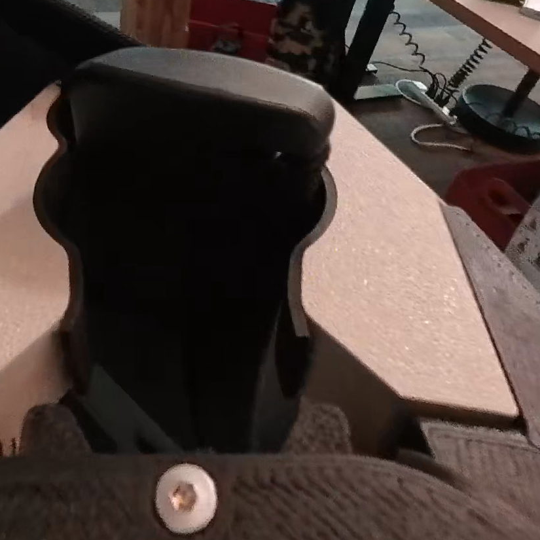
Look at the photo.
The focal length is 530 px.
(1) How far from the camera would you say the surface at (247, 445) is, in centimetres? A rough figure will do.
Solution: 18 centimetres.
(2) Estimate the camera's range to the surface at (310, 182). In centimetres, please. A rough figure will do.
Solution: Depth: 10 centimetres.
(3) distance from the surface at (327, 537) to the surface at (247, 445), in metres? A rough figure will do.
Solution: Best guess: 0.12 metres.
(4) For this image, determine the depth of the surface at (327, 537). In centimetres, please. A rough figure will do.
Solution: Looks like 6 centimetres.
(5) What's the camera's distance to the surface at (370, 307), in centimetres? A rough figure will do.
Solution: About 8 centimetres.
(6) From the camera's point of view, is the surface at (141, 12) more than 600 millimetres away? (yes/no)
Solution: yes
